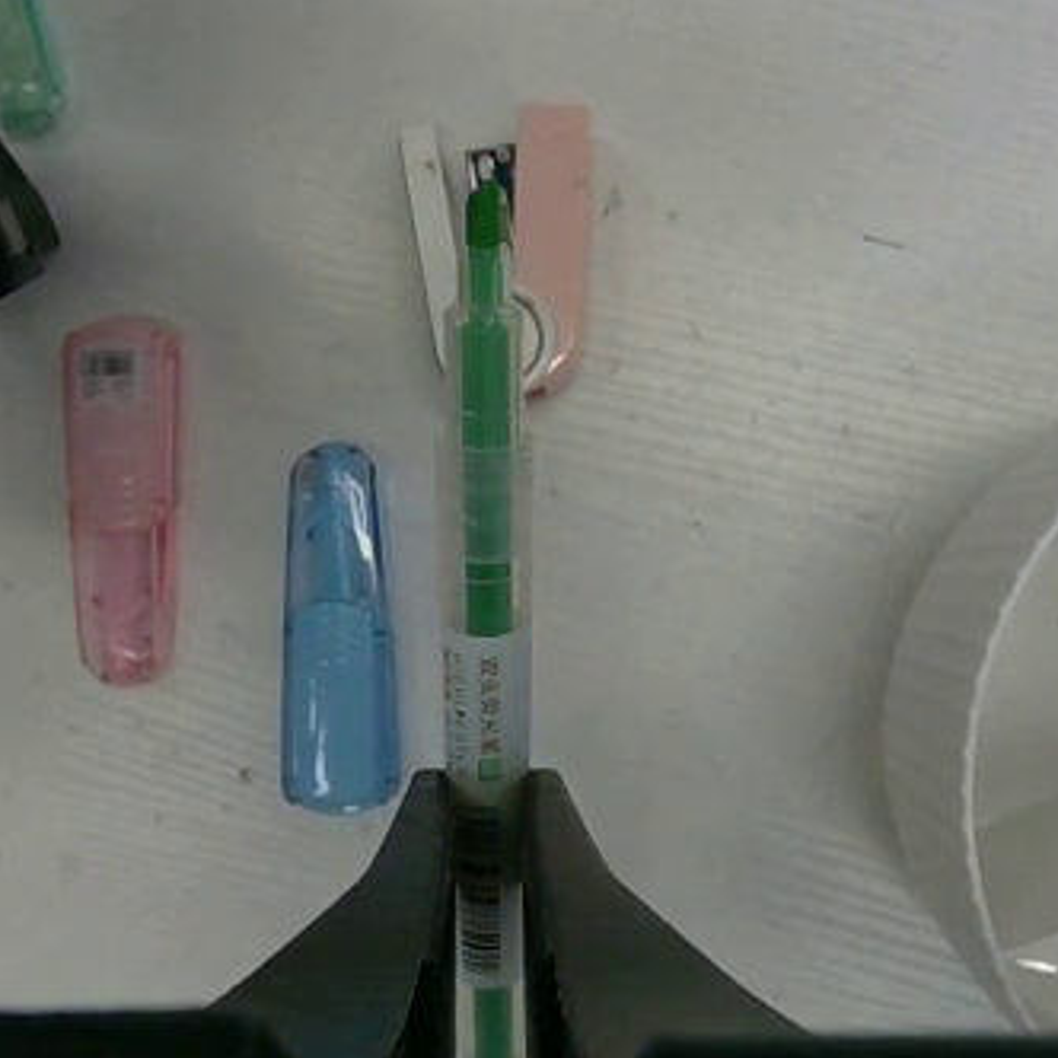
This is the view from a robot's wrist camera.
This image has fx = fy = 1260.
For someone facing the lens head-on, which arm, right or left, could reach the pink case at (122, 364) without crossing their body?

right

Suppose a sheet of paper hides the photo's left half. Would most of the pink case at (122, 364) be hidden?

yes

